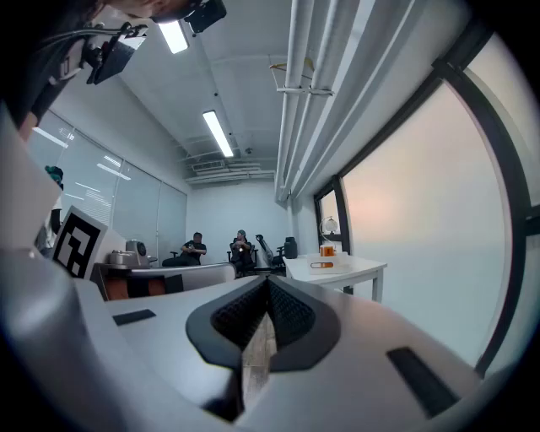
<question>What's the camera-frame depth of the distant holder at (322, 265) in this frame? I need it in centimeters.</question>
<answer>Approximately 68.2 cm.</answer>
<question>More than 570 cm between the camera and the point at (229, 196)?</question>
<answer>No.</answer>
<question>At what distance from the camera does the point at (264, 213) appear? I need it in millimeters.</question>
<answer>Approximately 3596 mm.</answer>
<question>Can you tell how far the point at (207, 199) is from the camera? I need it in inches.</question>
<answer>Approximately 142.8 in.</answer>
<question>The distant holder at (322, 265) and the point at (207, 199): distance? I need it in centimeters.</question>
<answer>Approximately 375.3 cm.</answer>
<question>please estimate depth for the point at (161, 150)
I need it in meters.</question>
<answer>Approximately 2.312 m.</answer>
